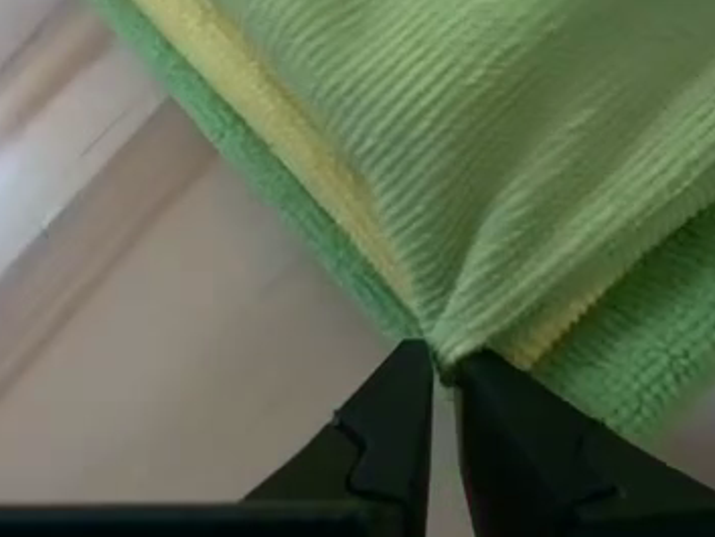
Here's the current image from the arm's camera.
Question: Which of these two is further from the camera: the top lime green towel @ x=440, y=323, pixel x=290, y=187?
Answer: pixel x=290, y=187

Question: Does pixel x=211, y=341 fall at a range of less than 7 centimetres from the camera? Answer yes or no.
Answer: no

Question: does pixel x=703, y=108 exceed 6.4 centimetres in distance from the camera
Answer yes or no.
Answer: yes

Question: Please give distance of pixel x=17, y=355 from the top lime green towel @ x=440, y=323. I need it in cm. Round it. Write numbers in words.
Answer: eleven centimetres

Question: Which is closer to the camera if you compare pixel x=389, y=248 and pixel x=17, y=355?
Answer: pixel x=389, y=248

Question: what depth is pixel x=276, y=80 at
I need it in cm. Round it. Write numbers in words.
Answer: twelve centimetres

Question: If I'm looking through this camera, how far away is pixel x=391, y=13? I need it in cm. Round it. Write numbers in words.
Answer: ten centimetres

